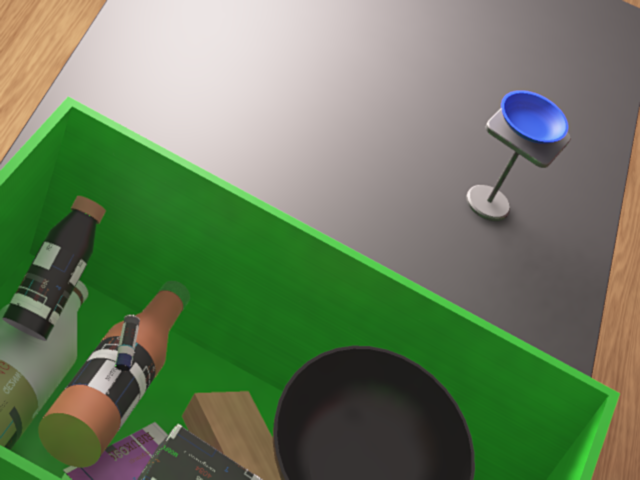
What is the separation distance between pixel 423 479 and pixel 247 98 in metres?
0.698

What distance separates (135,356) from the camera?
1442mm

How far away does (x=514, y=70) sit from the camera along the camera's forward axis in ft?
7.178

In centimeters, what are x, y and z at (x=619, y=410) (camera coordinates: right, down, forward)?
(58.4, 33.2, 310.7)

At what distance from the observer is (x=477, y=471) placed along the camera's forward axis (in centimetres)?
163.0

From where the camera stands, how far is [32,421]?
1.539 meters

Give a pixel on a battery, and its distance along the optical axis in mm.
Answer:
[127,343], 1420 mm

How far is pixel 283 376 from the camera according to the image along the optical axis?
165.1cm

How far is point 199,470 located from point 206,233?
31.0 cm

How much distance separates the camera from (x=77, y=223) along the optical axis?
148.4 centimetres

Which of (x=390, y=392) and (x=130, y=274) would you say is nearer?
(x=390, y=392)

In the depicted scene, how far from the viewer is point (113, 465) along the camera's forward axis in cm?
142.3

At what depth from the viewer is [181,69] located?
1965mm

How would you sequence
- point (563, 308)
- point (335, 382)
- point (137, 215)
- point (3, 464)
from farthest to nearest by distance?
point (563, 308) → point (137, 215) → point (335, 382) → point (3, 464)

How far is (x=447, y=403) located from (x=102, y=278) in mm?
435

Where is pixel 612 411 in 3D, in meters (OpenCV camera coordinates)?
(0.273, 0.160, 1.490)

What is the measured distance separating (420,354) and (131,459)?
0.307m

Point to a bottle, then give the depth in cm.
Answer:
(55,271), 146.6 cm

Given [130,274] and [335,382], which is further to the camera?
[130,274]
